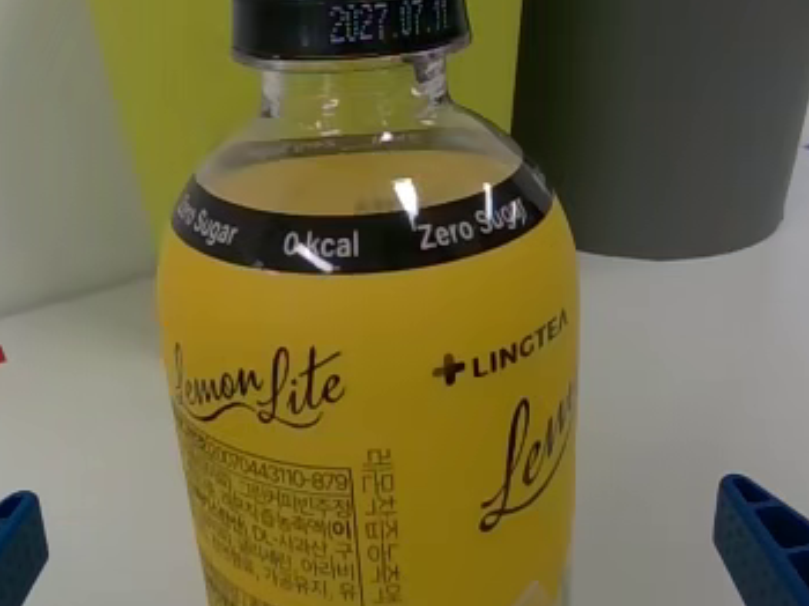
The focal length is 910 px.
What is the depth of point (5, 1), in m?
0.425
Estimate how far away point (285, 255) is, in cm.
11.0
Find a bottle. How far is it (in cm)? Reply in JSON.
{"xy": [370, 500], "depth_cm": 11.7}
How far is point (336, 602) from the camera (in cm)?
12.5
